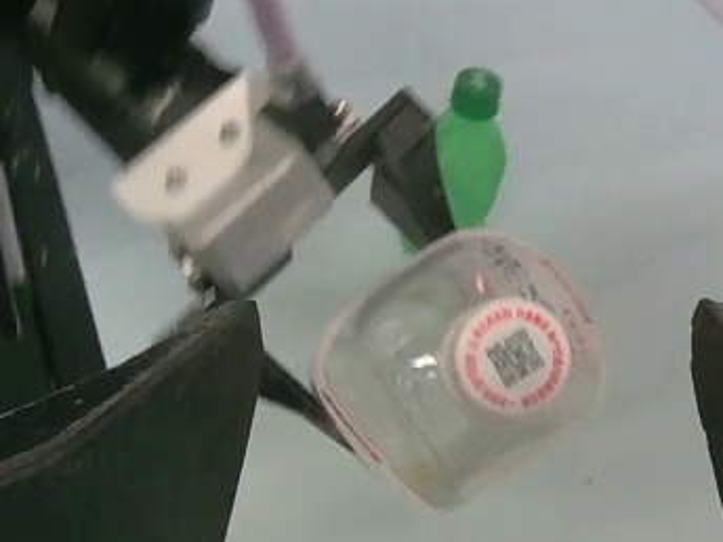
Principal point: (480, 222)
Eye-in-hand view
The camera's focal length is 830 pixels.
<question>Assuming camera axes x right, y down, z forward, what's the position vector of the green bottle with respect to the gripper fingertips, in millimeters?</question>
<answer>(-5, -44, 384)</answer>
